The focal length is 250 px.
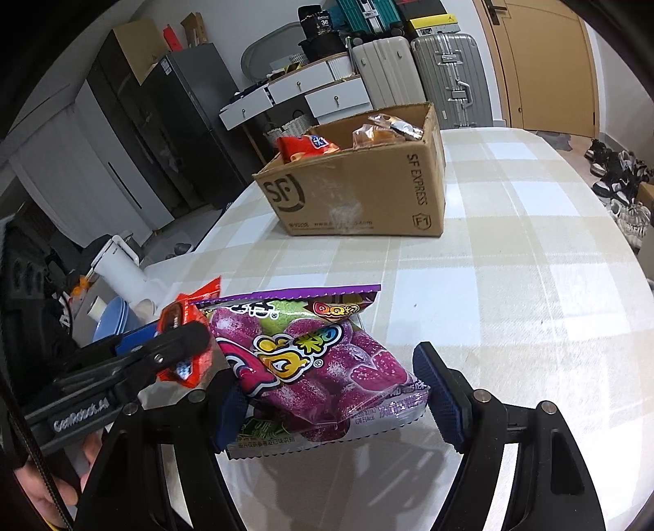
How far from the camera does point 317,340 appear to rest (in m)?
0.097

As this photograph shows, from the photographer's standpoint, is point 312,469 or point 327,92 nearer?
point 312,469

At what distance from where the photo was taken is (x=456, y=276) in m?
0.204

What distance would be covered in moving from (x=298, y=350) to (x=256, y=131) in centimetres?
209.3

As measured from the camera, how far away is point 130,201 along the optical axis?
243.7cm

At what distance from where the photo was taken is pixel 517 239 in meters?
0.203

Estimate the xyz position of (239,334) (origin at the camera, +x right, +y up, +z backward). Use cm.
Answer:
(-3.7, -1.9, -8.7)

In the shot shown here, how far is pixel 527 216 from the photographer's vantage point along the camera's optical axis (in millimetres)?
217

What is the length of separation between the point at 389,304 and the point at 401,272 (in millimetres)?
36

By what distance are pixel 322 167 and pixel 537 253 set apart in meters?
0.229

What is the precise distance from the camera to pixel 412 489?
110 mm

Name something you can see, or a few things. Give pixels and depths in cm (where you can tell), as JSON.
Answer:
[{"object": "purple grape gummy bag", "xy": [315, 360], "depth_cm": 9.2}, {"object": "red packet", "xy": [200, 368]}]

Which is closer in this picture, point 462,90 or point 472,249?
point 472,249

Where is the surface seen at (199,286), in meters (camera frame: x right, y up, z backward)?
(-0.203, -0.005, -0.327)

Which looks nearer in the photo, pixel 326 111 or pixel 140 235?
pixel 326 111

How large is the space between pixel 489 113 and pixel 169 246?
2898mm

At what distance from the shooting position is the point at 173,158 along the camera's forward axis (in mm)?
1892

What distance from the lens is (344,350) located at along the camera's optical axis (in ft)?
0.317
